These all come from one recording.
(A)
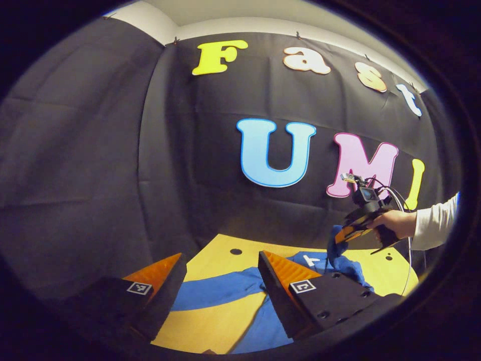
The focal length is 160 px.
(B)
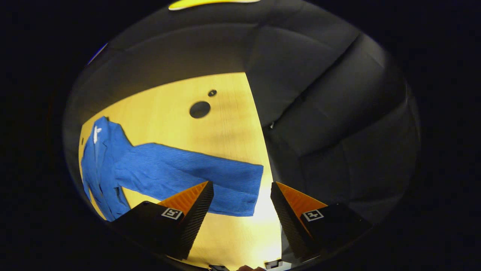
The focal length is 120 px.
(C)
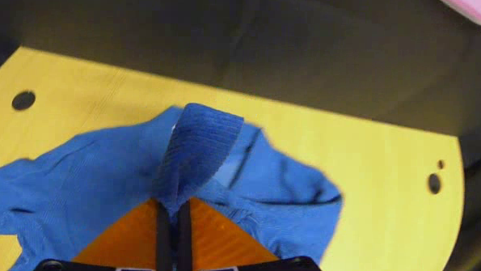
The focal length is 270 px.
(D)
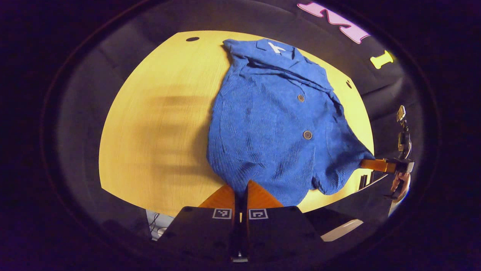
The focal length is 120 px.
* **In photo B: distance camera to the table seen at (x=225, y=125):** 0.264 meters.
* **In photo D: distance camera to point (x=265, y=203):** 0.085 meters.
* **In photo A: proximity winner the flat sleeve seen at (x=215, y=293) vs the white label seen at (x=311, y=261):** The flat sleeve.
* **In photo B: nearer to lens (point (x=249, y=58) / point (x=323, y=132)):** Point (x=249, y=58).
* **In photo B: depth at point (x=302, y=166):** 0.686 meters.
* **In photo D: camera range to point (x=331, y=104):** 0.299 meters.
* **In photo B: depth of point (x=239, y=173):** 0.222 meters.
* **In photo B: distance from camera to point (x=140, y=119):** 0.259 meters.
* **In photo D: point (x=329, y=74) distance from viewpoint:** 0.361 meters.
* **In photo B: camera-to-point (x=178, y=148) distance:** 0.240 meters.
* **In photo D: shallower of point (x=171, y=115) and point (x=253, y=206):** Point (x=253, y=206).
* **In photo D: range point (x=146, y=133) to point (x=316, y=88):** 0.473 meters.
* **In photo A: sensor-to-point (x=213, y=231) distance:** 0.721 meters.
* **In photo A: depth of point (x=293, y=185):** 0.625 meters.
